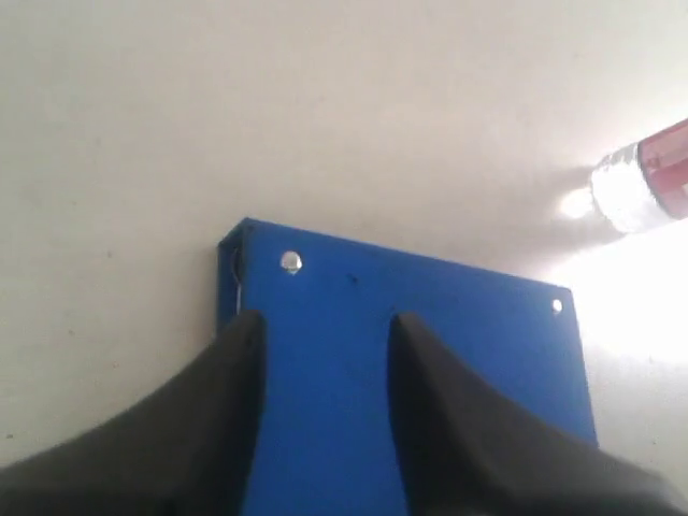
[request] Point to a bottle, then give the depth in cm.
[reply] (650, 183), 35.2 cm
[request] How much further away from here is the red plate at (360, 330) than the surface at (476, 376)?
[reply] I can't answer that: there isn't a red plate in the photo.
